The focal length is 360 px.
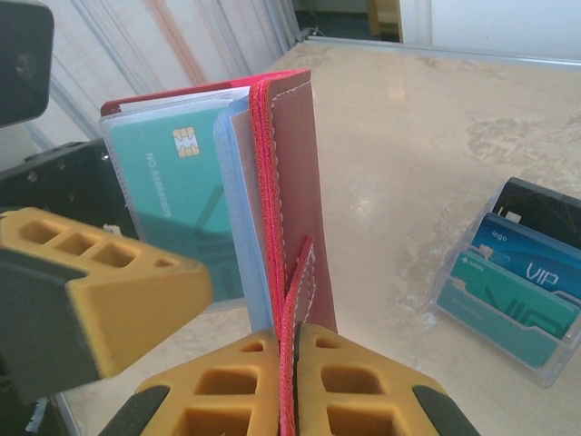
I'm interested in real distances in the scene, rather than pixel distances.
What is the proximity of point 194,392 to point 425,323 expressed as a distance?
0.307 meters

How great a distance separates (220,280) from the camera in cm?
14.7

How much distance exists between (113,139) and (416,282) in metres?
0.308

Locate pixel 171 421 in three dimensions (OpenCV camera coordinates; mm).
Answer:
(-18, 32, 55)

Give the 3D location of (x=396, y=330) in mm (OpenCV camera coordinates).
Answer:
(100, 106, 331)

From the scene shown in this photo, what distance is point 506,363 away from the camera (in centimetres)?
28.6

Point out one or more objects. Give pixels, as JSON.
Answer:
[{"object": "card holder", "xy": [289, 182]}]

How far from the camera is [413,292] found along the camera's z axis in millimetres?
348

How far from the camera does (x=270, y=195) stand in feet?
0.234

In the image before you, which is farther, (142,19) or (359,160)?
(142,19)

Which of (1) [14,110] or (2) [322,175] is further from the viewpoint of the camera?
(2) [322,175]

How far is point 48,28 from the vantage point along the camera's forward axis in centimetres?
13.3

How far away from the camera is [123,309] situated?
10.0 cm

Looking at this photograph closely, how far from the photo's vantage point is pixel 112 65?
0.610 meters

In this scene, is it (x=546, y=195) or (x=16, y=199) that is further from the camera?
(x=546, y=195)

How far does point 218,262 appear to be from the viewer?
14.4 cm

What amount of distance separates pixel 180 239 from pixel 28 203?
58mm

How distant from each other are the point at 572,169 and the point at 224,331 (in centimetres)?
41.0
